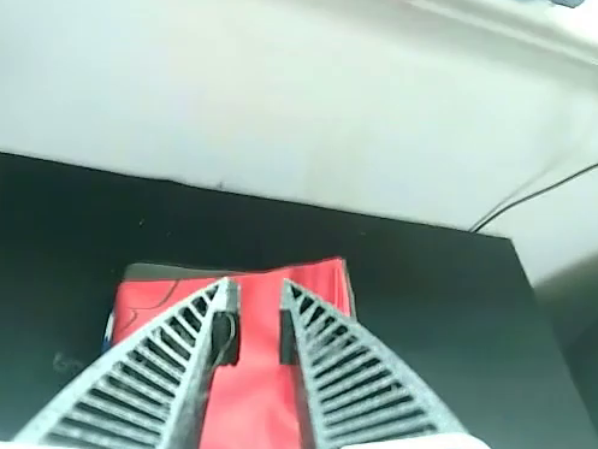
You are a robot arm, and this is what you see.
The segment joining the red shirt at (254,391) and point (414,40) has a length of 28 cm.
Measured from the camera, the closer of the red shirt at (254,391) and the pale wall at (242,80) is the red shirt.
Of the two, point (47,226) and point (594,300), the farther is point (594,300).
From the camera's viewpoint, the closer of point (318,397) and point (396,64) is point (318,397).
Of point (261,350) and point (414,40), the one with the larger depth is point (414,40).
